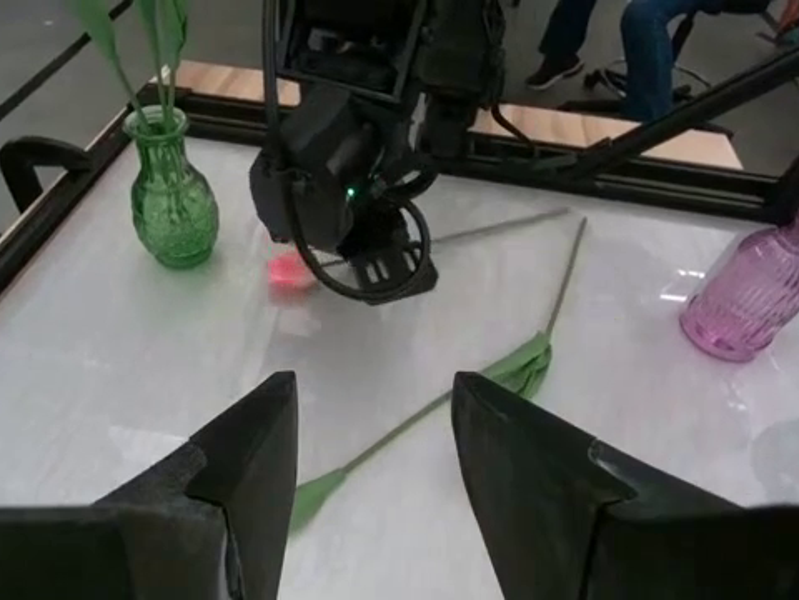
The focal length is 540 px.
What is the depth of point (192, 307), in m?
0.466
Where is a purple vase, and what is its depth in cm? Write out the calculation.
Position in the image: (774, 275)
Edges: (737, 251), (798, 312)
Size in the image = sqrt((798 - 737)^2 + (312 - 251)^2) = 86 px
Real size: about 6.2 cm
Depth = focal length * real size / size in the image = 540 * 6.2 / 86 = 38.9 cm
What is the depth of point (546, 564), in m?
0.070
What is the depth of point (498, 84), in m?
0.534
